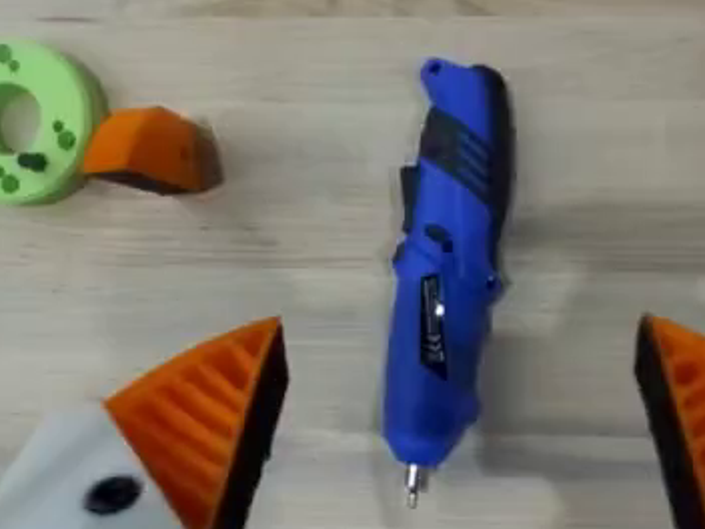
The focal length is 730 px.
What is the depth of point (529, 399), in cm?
39.5
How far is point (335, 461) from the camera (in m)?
0.402
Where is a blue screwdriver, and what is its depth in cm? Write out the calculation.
Pixel: (447, 249)
Edge pixels: (423, 489), (468, 64)
Span in pixels = √((468 - 423)² + (489 - 64)²) = 427 px
Actual span ≈ 22.2 cm
Depth = focal length · actual span / span in pixels = 730 · 22.2 / 427 = 38.0 cm
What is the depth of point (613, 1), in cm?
38.7
